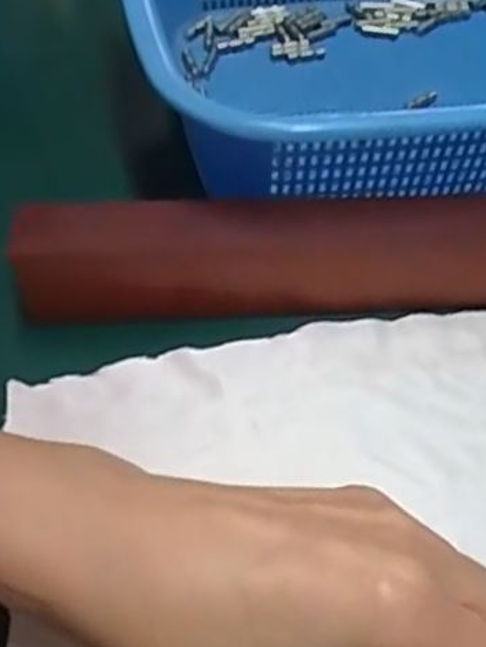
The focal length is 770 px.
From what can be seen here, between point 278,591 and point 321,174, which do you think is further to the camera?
point 321,174

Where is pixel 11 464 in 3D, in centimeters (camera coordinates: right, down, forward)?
(-5.5, 3.5, 19.3)

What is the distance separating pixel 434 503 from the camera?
253 mm

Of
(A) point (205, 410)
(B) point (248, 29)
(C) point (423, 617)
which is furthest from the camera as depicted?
(B) point (248, 29)

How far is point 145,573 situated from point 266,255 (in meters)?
0.147

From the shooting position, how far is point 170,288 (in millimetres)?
297

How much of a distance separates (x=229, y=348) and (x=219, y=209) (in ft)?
0.172

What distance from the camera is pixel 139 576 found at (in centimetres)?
17.1

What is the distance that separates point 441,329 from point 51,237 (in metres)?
0.149

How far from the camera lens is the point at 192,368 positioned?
291 millimetres

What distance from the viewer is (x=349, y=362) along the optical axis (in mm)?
289

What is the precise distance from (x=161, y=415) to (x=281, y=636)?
122 millimetres

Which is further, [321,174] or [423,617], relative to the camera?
[321,174]

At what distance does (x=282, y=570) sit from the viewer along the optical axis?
17.1 cm

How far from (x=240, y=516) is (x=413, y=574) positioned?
43 millimetres

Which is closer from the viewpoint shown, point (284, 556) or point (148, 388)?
point (284, 556)

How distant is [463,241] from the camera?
303mm

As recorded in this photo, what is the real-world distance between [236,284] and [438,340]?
0.082 metres

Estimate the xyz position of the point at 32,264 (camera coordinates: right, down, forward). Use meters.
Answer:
(-0.072, -0.020, 0.280)

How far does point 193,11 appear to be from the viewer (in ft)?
1.397

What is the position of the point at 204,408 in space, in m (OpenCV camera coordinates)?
(-0.013, 0.031, 0.280)

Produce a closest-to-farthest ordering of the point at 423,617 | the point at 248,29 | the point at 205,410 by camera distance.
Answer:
1. the point at 423,617
2. the point at 205,410
3. the point at 248,29

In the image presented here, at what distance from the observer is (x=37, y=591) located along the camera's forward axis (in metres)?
0.173
